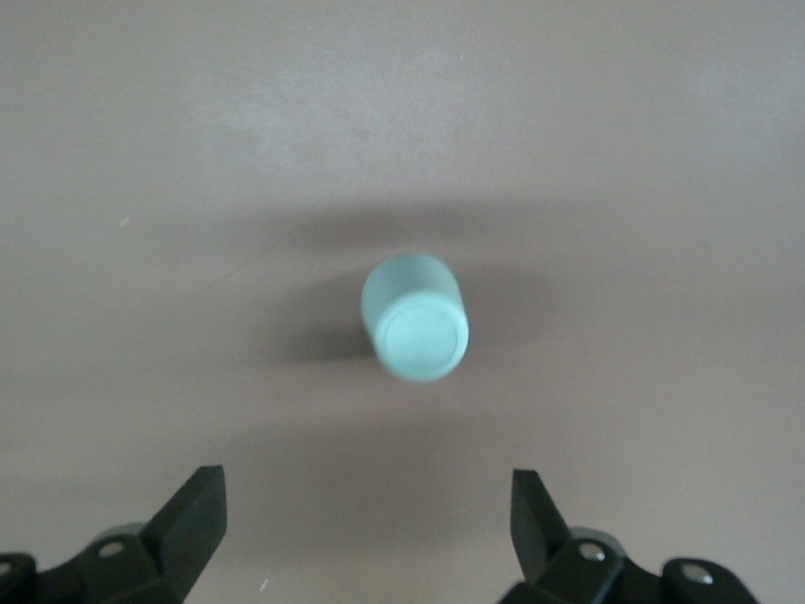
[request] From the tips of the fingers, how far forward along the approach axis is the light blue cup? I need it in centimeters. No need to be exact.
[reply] About 13 centimetres.
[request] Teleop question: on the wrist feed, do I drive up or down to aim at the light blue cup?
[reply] Up, toward the light blue cup.
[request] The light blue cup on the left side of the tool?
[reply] no
